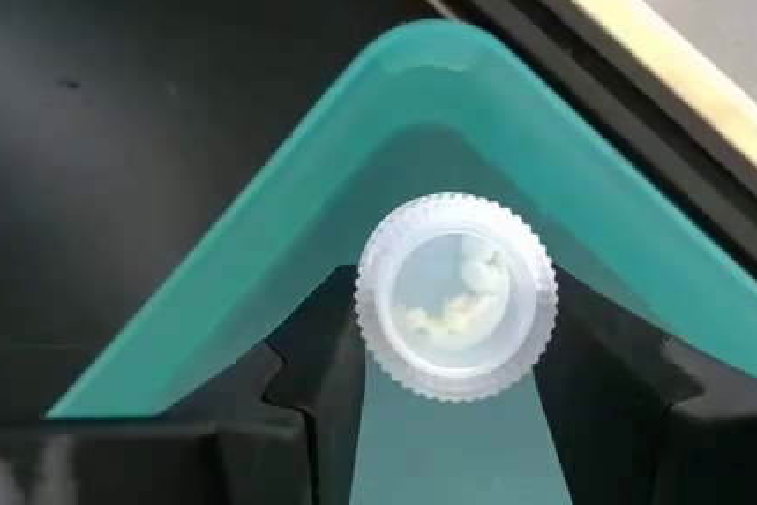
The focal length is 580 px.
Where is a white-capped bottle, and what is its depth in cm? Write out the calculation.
Pixel: (456, 295)
Opposite edges: (456, 193), (456, 401)
Size in the image = 401 - 193 = 208 px
True size ≈ 3.5 cm
Depth = focal length · true size / size in the image = 580 · 3.5 / 208 = 9.8 cm
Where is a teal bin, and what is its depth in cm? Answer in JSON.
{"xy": [424, 94], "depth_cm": 15.8}
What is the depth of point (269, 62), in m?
0.18
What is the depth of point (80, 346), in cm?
17.5
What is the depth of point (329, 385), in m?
0.07
